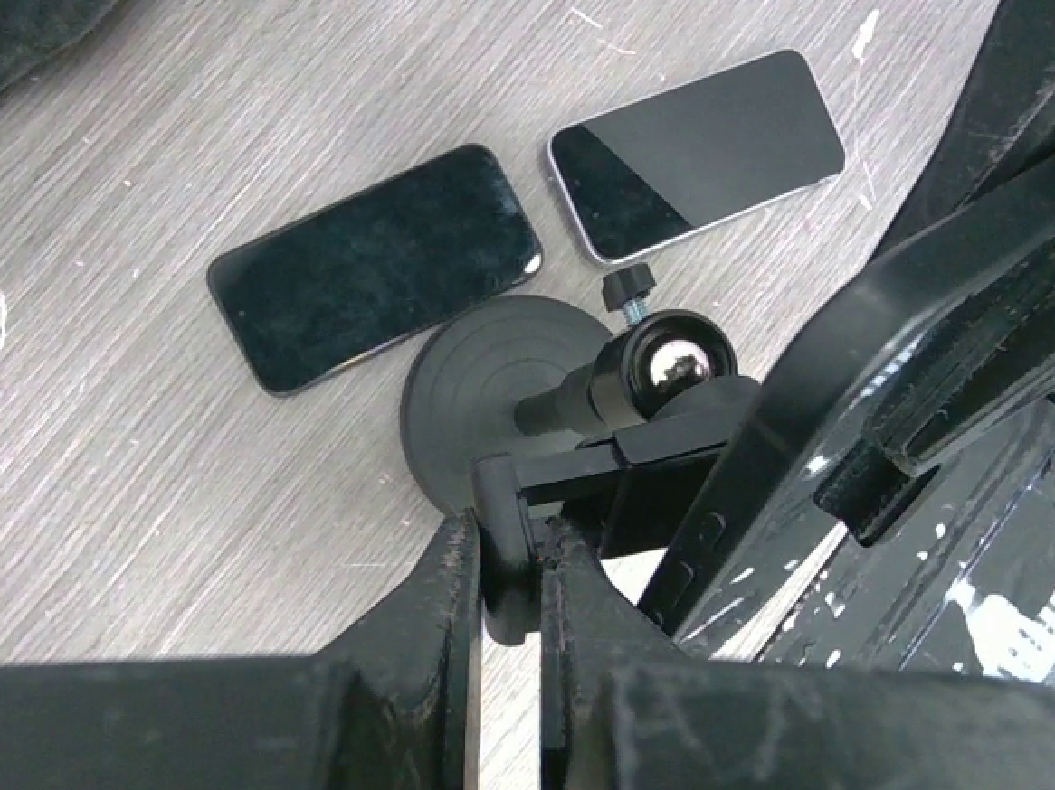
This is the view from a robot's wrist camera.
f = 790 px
If I drag the shiny ball joint straight away from the dark handset near (375,270), which way does it move in the image, left or right? right
Would the shiny ball joint need a longer hook than the dark handset near (375,270) to pull it in to the camera? no
Say the silver-edged handset near (699,152) is blown leftward. Does it drift toward the edge or the middle of the image? the middle
To move the silver-edged handset near (699,152) off the picture by the shortest route, should it be slid left or right? right
If the photo were rotated 180 degrees, would the shiny ball joint be to the right or left of the dark handset near (375,270)? left
